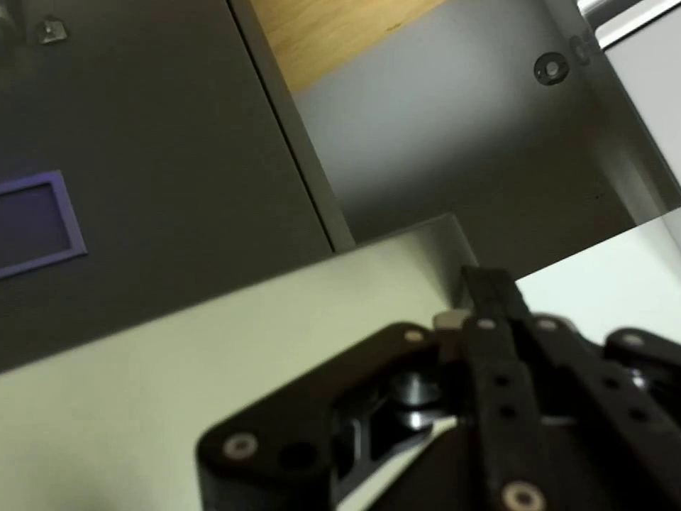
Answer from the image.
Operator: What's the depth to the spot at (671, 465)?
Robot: Around 7.1 cm.
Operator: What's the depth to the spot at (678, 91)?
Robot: Around 66.3 cm.
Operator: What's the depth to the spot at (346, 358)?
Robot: Around 11.1 cm.
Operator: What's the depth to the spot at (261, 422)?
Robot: Around 9.2 cm.
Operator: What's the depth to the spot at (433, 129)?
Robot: Around 86.2 cm.
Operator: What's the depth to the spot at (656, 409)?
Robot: Around 8.6 cm.
